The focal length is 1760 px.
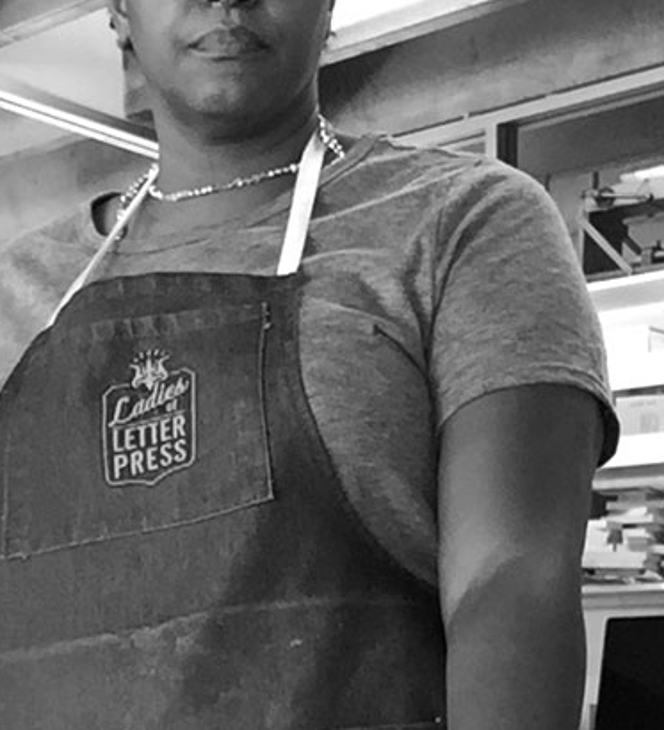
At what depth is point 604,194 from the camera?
16.8 feet

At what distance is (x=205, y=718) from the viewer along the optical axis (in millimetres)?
1002

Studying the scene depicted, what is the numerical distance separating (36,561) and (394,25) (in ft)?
13.0

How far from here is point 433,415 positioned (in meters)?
1.05

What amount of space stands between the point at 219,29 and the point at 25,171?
5713 millimetres

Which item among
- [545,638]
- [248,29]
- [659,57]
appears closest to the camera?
[545,638]

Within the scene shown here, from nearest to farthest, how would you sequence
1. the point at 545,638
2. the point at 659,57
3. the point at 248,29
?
the point at 545,638, the point at 248,29, the point at 659,57

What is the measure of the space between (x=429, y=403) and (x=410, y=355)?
31 millimetres

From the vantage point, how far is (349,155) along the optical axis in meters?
1.18

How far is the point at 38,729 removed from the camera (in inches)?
41.5

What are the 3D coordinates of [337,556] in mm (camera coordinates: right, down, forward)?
(3, 111, 1020)

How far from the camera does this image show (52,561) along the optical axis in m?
1.09

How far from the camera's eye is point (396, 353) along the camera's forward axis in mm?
1051

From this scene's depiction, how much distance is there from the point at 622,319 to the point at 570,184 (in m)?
0.77

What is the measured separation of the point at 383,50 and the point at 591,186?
0.87 metres

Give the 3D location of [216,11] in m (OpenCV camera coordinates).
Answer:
(-0.07, -0.22, 1.12)

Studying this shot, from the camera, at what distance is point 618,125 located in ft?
18.7

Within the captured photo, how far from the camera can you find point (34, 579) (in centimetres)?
109

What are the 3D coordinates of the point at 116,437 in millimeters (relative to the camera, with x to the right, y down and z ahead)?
(-134, 45, 1088)

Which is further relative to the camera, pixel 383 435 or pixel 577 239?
pixel 577 239

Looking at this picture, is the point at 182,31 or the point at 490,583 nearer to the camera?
the point at 490,583

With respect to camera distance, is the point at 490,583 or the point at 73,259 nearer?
the point at 490,583

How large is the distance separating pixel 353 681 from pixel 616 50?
446cm
